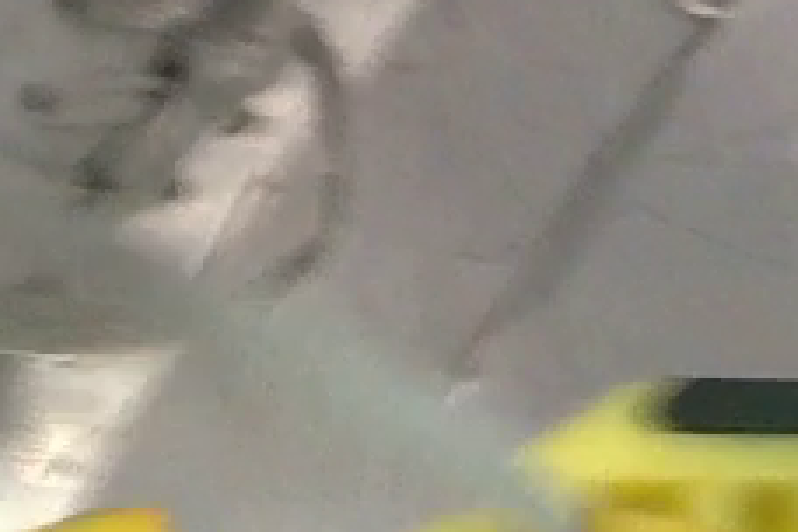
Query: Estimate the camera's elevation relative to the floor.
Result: 25.0 centimeters
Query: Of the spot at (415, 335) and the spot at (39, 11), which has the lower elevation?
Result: the spot at (415, 335)
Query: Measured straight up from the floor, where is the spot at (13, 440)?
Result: 7.9 centimeters
